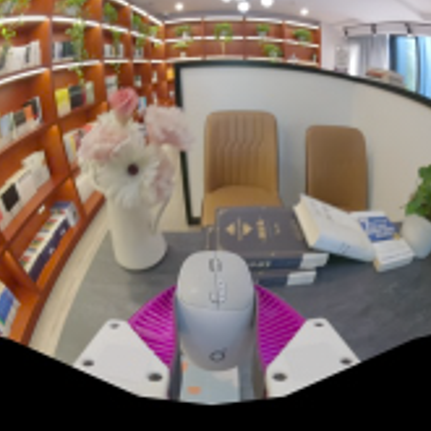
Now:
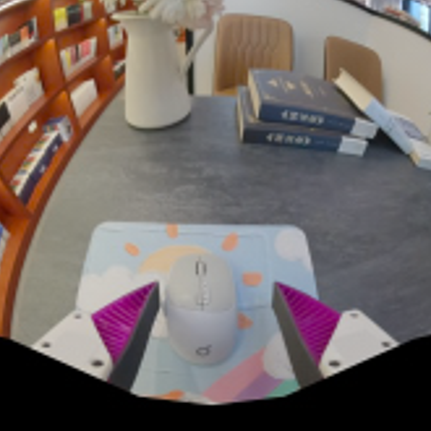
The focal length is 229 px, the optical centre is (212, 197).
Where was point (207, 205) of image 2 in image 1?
hidden
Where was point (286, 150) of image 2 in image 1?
hidden
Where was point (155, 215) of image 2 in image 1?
hidden
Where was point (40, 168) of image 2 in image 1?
[48, 250]
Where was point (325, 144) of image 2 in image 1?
[273, 282]
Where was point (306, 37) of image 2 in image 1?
[291, 125]
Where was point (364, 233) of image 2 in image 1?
hidden
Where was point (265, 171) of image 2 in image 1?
hidden
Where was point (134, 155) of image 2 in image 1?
[122, 294]
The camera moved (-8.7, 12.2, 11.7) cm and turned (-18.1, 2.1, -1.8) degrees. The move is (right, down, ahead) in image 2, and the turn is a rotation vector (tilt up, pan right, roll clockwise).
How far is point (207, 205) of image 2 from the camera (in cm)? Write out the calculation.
Same point in image 1: hidden, so can't triangulate
Depth ≈ 28.1 cm
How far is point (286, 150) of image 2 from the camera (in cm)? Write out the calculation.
Same point in image 1: hidden, so can't triangulate
Depth ≈ 35.3 cm
